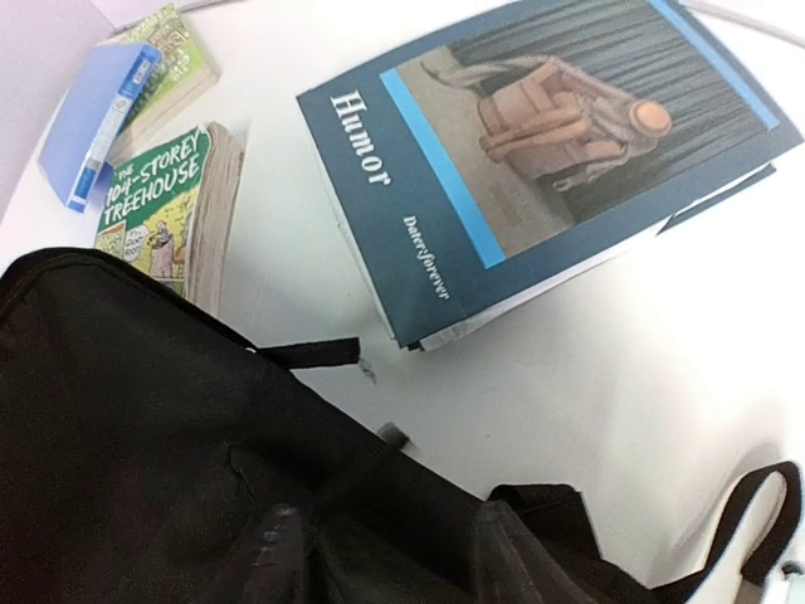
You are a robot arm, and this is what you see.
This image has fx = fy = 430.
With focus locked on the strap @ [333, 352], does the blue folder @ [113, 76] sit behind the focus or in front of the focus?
Behind the focus.
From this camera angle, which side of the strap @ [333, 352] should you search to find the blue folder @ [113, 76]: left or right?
Left.
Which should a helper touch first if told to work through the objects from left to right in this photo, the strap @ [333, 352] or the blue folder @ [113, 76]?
The blue folder.
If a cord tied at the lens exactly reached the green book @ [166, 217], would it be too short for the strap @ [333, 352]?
No.
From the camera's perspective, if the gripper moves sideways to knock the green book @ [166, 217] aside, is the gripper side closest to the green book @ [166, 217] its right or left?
Left.
